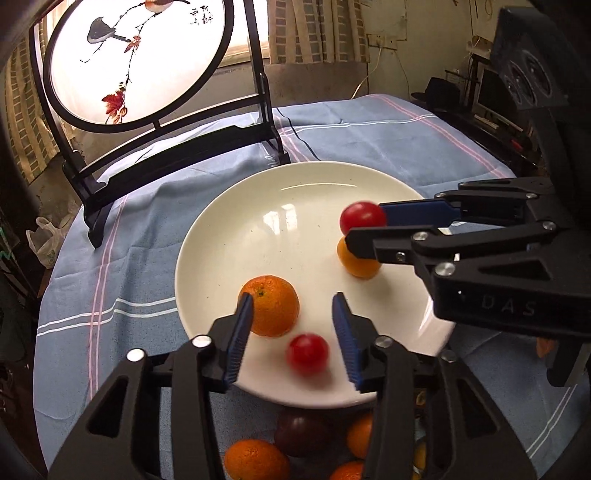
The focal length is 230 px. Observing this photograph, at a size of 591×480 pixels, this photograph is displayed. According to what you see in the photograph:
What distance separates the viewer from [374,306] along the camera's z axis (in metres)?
0.17

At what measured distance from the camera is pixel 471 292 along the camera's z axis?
52 millimetres

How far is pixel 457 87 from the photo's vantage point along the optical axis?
2.437 feet

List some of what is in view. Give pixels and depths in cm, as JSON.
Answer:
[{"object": "blue striped cloth", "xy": [110, 280], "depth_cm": 21.8}, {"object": "white plate", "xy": [236, 236], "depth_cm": 23.5}, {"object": "dark purple fruit", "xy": [299, 432], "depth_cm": 9.8}, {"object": "large orange", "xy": [271, 304], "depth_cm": 14.8}, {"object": "small red tomato", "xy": [308, 353], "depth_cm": 12.8}]

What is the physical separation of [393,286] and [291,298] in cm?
9.4

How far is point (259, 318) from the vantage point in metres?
0.15

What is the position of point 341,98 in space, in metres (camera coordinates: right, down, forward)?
(0.246, -0.724, 0.954)

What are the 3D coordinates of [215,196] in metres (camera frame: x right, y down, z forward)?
(-0.109, -0.066, 0.306)

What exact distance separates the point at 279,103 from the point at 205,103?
0.35 meters

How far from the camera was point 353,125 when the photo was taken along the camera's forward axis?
0.43 metres

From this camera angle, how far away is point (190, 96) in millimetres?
260

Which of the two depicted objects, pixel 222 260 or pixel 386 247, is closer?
pixel 386 247

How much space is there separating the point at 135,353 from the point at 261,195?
0.724ft

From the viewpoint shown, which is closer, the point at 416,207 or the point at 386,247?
the point at 386,247

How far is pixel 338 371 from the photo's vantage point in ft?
0.46

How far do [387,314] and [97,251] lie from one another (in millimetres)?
394

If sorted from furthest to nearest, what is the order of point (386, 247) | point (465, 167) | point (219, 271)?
point (465, 167)
point (219, 271)
point (386, 247)

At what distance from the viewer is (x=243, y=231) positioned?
9.47 inches
